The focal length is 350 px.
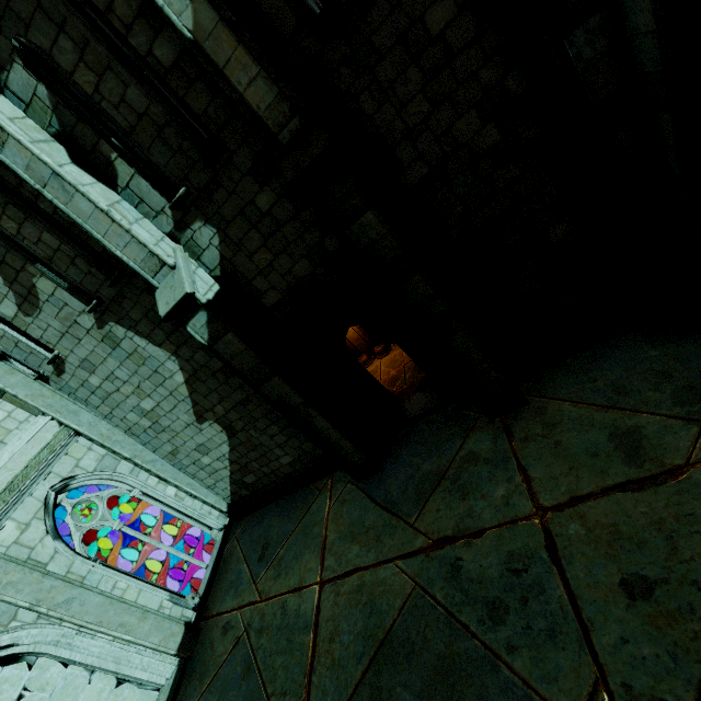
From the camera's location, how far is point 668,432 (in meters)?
4.48

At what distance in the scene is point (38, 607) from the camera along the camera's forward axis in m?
6.36

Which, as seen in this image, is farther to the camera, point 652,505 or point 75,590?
point 75,590

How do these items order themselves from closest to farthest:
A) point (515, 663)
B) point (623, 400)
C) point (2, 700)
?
point (515, 663) < point (623, 400) < point (2, 700)

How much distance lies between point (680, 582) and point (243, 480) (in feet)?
28.8

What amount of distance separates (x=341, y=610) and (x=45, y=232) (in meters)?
8.35

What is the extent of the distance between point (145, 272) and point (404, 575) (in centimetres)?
662

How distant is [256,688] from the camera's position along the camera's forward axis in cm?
612

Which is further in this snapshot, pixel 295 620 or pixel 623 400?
pixel 295 620

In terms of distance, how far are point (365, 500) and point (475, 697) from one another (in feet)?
11.6

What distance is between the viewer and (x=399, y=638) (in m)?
5.07

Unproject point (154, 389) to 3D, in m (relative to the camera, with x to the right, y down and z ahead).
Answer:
(-4.52, 0.90, 8.10)

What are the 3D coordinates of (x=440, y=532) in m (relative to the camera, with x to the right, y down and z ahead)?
(1.47, 2.96, 5.69)

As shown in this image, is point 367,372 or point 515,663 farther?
point 367,372

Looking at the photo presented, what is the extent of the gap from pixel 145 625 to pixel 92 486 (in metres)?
3.39

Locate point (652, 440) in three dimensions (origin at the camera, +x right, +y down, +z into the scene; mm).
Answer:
(3908, 1170, 4539)

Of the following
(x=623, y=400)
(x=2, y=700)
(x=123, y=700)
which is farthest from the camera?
(x=123, y=700)

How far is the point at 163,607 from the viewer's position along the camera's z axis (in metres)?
8.04

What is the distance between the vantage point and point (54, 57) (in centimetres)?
472

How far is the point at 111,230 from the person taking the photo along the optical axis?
5.59 meters

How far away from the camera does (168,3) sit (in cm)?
400

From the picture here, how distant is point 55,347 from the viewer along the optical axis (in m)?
7.70

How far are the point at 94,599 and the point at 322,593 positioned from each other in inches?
183
